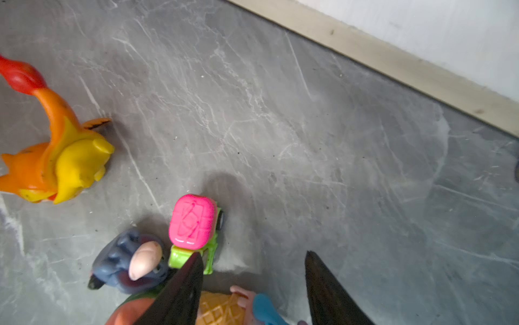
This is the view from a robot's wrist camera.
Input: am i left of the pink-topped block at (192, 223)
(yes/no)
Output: no
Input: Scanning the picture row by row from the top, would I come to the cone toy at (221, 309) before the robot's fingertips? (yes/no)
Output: no
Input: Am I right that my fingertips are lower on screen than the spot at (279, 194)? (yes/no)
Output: yes
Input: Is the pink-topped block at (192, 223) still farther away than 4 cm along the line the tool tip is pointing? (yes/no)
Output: no
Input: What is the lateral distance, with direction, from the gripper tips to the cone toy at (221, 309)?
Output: left by 1.8 cm
